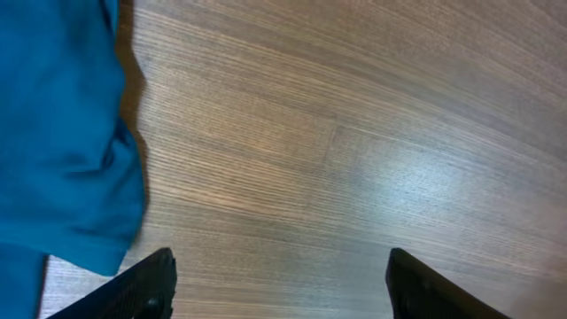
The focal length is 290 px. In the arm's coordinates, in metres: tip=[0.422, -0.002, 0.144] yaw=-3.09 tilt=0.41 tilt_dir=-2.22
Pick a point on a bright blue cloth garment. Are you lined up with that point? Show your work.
Bright blue cloth garment: pixel (53, 133)
Spot straight below the gripper: (233, 172)
Gap right in the picture: about -0.115 m
Gap up in the picture: about 0.036 m
Picture right, in the arm's axes = (cos(yaw), sin(yaw)) = (cos(-3.09), sin(-3.09)) = (-0.999, -0.052)
Picture up, in the arm's axes = (-sin(yaw), cos(yaw)) = (0.052, -0.999)
Move = gap right * picture right + gap up * picture up = -0.115 * (-0.999, -0.052) + 0.036 * (0.052, -0.999) = (0.117, -0.030) m
Goal = tip + move = (0.422, -0.002) + (0.117, -0.030) = (0.539, -0.032) m
Distance to move = sqrt(0.117^2 + (-0.030)^2) = 0.121 m
Lined up (within 0.02 m)? 0.121 >= 0.02, so no
